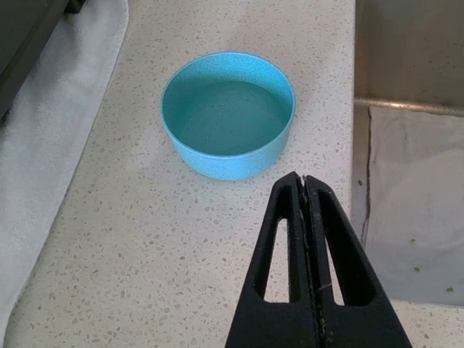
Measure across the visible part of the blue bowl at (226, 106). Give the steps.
True span ≈ 12.1 cm
Endpoints: (208, 176), (241, 53)
Span in the image = √((241 - 208)² + (176 - 53)²) = 127 px
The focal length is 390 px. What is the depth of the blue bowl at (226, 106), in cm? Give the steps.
Distance = focal length × true span / span in the image = 390 × 12.1 / 127 = 37.2 cm
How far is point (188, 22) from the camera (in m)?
0.455
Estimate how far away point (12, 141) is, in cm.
34.8
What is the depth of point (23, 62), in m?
0.337
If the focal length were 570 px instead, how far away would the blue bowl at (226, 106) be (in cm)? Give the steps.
Distance = focal length × true span / span in the image = 570 × 12.1 / 127 = 54.3 cm
